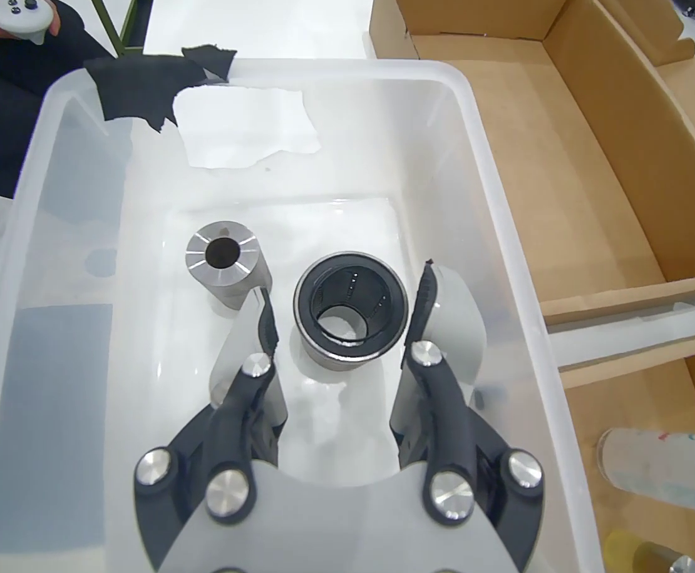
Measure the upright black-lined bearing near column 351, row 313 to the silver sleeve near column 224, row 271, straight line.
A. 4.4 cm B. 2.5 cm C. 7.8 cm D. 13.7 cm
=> C. 7.8 cm
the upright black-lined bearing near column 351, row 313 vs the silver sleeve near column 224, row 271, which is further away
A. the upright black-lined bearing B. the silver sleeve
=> A. the upright black-lined bearing
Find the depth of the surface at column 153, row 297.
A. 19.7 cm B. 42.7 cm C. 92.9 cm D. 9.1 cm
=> A. 19.7 cm
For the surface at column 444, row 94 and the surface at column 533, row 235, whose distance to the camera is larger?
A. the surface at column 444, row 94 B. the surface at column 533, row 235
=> B. the surface at column 533, row 235
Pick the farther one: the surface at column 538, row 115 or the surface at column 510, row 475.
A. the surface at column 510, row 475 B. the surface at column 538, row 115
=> B. the surface at column 538, row 115
